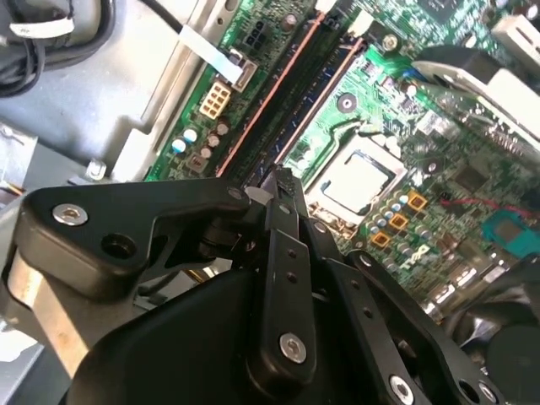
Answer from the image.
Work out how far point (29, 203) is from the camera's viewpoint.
2.6 in

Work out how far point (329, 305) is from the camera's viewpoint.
3.5 in

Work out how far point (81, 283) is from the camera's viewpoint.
2.5 in

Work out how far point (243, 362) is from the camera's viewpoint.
2.5 in

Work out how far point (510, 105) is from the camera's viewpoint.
5.3 in

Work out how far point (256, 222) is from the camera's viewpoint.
4.4 in

